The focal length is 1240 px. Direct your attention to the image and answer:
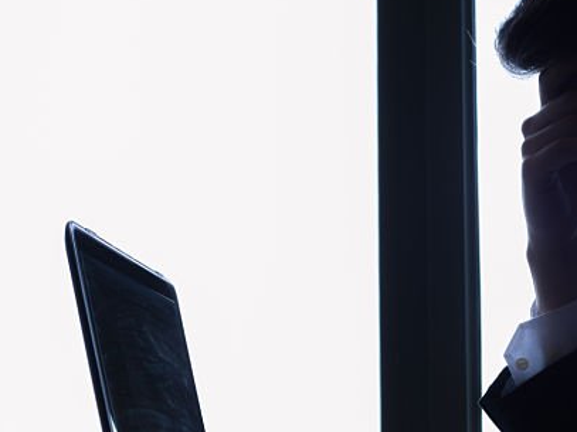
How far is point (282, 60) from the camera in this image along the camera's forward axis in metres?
2.21

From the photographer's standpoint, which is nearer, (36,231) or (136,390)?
(136,390)

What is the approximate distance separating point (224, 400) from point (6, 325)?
0.40 metres

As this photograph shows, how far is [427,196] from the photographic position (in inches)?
81.3

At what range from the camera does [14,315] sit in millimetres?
2165

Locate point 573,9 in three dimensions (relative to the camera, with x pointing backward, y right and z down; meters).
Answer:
(-1.42, 0.33, -0.24)

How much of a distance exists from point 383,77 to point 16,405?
0.83 m

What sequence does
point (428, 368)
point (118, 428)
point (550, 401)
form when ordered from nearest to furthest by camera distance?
1. point (118, 428)
2. point (550, 401)
3. point (428, 368)

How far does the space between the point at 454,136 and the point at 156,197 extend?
52 centimetres

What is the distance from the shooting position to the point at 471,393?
1998mm

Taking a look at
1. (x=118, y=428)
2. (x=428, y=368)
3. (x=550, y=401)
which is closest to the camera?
(x=118, y=428)

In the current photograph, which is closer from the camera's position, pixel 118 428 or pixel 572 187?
pixel 118 428

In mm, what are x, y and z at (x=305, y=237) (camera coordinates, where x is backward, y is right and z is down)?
(-2115, 30, 37)

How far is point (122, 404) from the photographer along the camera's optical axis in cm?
104

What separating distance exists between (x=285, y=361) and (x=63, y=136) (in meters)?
0.56

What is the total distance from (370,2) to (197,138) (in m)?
0.38

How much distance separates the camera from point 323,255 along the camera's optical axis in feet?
6.89

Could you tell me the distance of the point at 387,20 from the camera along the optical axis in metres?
2.15

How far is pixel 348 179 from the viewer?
2.12 metres

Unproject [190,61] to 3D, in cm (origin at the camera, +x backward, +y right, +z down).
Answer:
(-224, -17, -27)

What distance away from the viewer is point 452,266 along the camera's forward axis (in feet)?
6.67

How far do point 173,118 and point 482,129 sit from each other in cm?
54

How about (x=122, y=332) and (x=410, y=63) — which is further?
(x=410, y=63)
